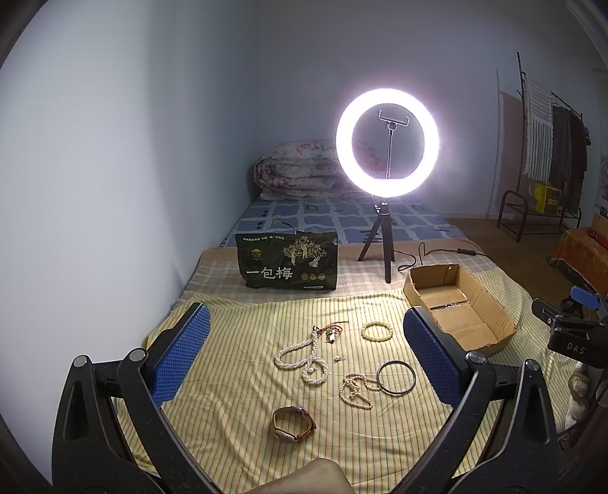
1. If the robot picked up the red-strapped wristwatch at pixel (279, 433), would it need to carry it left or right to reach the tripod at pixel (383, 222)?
right
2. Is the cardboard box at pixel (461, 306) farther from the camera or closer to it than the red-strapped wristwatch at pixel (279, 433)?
farther
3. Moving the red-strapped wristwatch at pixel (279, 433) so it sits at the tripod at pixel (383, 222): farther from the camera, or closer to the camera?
farther
